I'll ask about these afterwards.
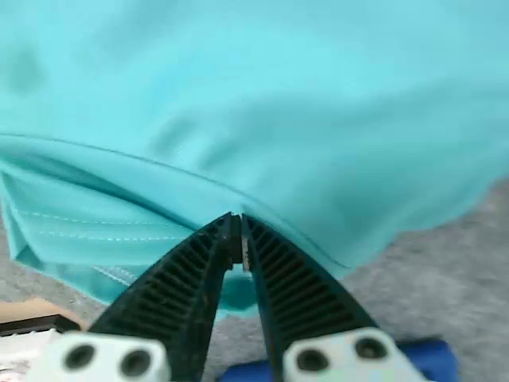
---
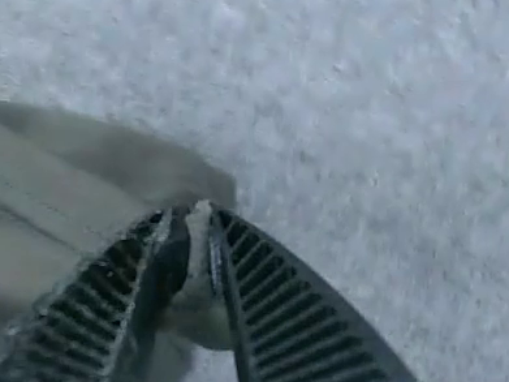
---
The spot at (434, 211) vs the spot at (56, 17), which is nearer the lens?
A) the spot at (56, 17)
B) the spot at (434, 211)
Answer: A
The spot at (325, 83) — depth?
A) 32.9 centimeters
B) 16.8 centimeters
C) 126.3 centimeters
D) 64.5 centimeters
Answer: A
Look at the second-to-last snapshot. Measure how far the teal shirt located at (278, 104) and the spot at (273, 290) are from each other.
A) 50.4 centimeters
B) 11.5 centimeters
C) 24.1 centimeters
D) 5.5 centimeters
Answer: D
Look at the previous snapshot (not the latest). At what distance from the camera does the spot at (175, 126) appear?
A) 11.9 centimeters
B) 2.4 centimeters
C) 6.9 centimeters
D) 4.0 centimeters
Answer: A
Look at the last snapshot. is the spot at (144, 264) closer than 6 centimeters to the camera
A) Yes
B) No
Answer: B
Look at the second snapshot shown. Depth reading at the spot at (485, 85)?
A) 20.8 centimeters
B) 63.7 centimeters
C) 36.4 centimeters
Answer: C
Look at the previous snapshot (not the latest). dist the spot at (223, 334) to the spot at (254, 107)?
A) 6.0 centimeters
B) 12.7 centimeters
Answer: B
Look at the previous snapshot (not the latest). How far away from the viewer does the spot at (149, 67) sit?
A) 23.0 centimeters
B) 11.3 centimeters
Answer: B
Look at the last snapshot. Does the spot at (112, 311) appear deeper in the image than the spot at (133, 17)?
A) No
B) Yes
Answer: A
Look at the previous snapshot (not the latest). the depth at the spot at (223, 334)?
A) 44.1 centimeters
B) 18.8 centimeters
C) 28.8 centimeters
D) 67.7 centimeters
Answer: B
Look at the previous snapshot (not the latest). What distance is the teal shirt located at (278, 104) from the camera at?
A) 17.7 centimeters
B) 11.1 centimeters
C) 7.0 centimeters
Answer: B
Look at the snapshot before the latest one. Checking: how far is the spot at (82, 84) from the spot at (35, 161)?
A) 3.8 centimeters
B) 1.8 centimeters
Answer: A
